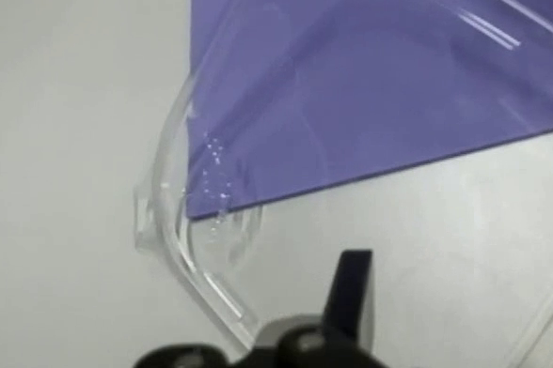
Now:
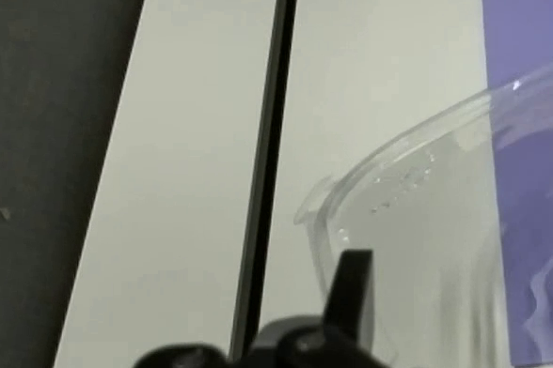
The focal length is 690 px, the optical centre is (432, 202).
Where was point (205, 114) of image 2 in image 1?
out of view
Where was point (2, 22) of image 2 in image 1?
out of view
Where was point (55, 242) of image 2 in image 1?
out of view
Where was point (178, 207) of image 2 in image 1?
out of view
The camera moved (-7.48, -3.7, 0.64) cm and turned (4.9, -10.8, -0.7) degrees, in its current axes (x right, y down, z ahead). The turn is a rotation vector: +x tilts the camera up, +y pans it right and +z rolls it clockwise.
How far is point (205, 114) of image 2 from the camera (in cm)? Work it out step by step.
Match in image 1: out of view, so can't triangulate
Estimated depth ≈ 46.1 cm
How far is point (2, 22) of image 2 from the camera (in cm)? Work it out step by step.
Match in image 1: out of view, so can't triangulate
Estimated depth ≈ 49.0 cm
